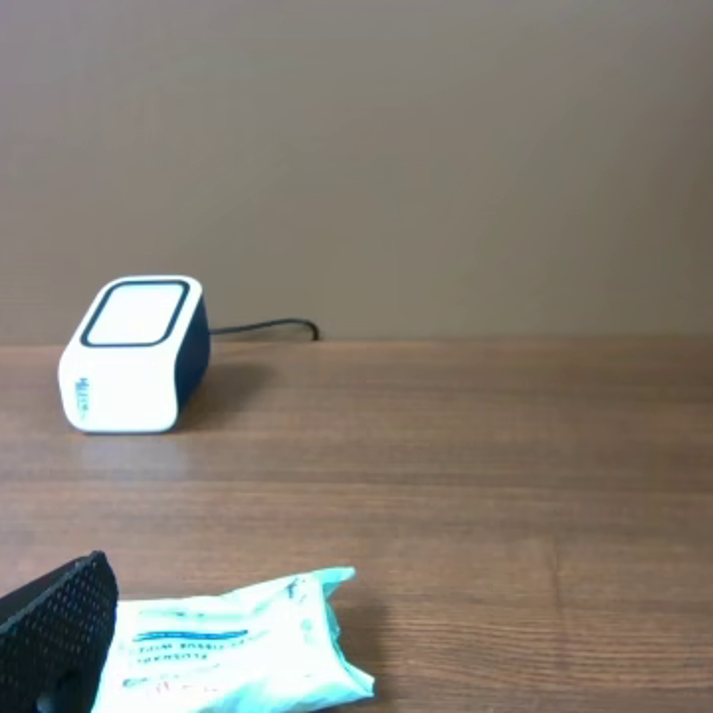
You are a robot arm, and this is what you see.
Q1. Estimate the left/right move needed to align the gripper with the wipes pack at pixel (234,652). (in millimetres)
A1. Left: 81 mm.

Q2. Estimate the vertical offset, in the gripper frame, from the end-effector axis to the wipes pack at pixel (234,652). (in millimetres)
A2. Down: 157 mm.

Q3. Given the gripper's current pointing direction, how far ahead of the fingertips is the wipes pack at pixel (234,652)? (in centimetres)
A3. 12 cm.

